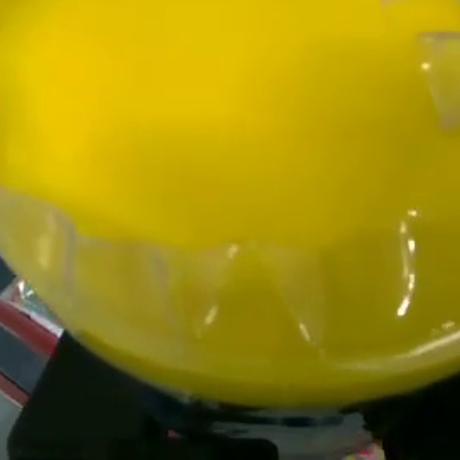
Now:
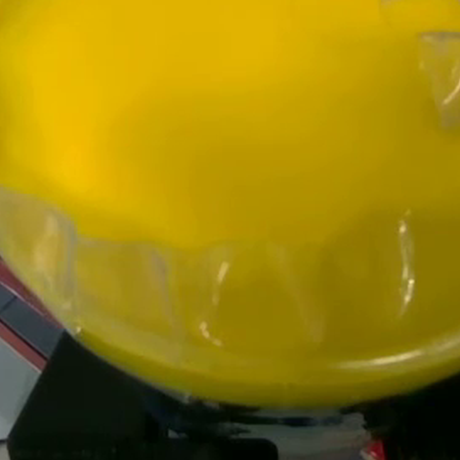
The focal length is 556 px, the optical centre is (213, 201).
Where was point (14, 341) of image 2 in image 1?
out of view
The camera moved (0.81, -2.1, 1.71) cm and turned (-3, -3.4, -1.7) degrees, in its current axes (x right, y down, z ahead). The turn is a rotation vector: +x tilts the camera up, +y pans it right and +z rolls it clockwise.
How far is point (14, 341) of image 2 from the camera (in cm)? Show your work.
In image 1: out of view, so can't triangulate
Depth by eye ≈ 117.5 cm
